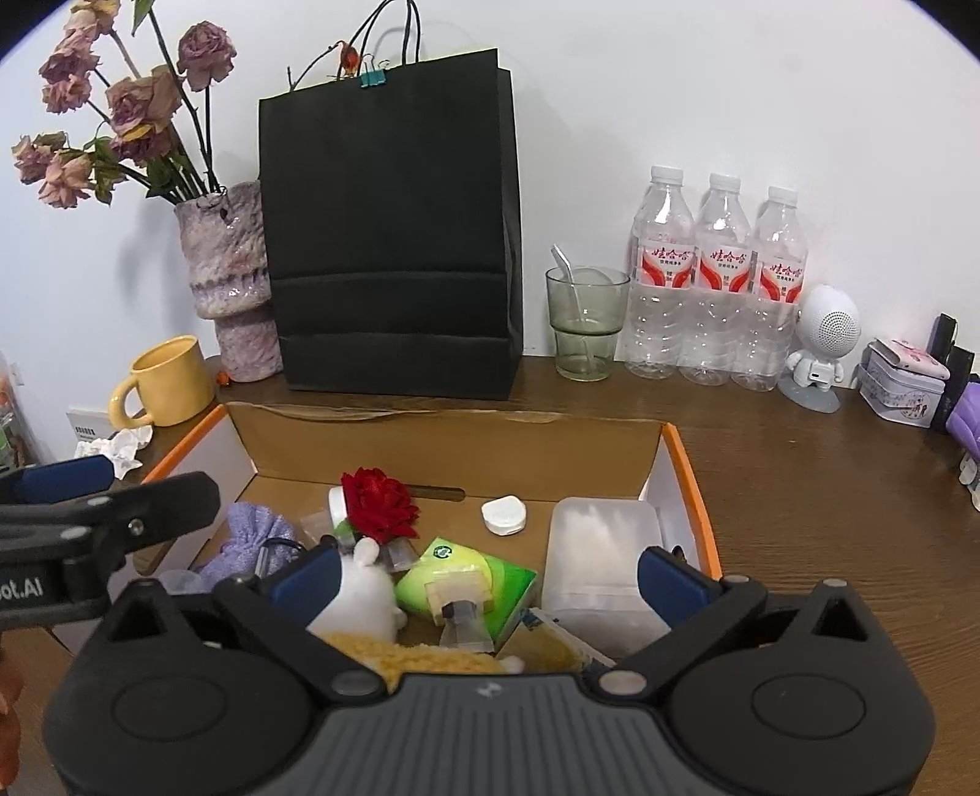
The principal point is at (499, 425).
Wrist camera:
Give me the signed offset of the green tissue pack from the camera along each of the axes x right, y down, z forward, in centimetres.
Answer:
(0.9, 7.9, 23.8)
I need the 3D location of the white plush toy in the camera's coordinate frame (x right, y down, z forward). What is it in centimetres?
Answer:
(-6.3, 7.5, 20.5)
